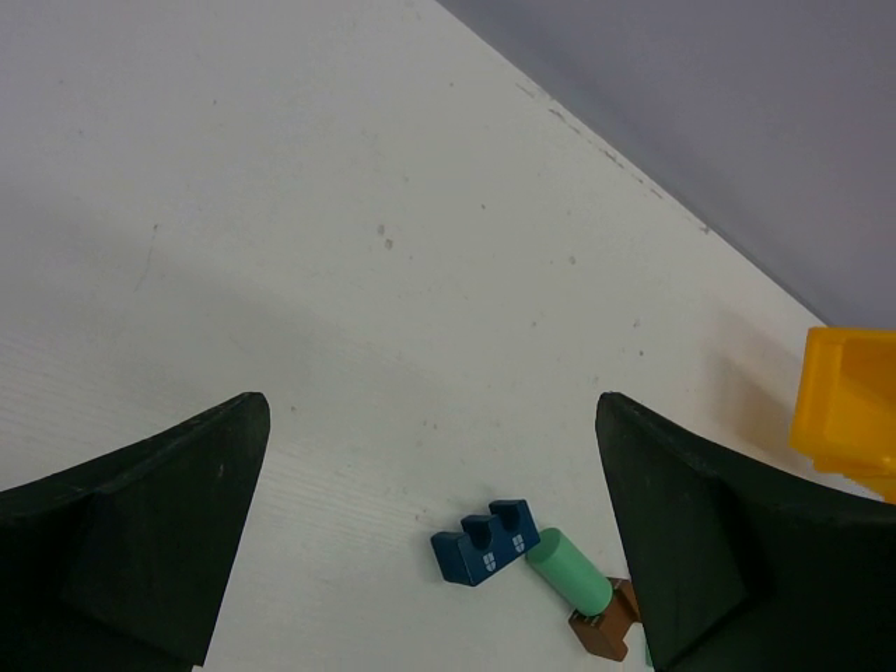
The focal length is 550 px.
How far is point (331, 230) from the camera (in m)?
0.351
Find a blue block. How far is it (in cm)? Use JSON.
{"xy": [493, 539], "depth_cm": 32.5}
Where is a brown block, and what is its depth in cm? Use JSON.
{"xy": [602, 633], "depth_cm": 35.6}
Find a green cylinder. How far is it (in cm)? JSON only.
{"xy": [555, 559], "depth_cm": 35.2}
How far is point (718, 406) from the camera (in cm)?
54.8
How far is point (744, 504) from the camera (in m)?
0.075
